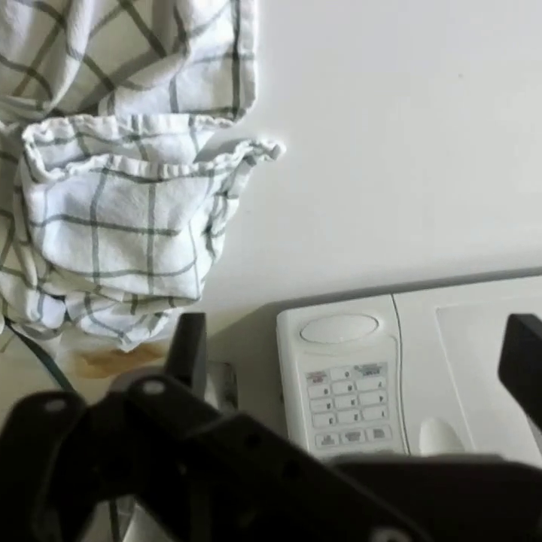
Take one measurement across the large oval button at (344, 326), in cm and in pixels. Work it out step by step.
Real span ≈ 6.6 cm
Opposite edges: (299, 335), (378, 321)
Span in pixels = sqrt((378 - 299)^2 + (335 - 321)^2) = 80 px
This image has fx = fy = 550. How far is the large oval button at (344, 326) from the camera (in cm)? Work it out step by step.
Distance from the camera = focal length * real span / span in pixels = 550 * 6.6 / 80 = 45.4 cm
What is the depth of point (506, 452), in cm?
38.5
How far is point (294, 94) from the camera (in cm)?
33.9
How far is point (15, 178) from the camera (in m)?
0.337
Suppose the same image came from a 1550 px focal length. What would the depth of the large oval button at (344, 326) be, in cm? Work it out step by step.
Distance from the camera = focal length * real span / span in pixels = 1550 * 6.6 / 80 = 127.9 cm
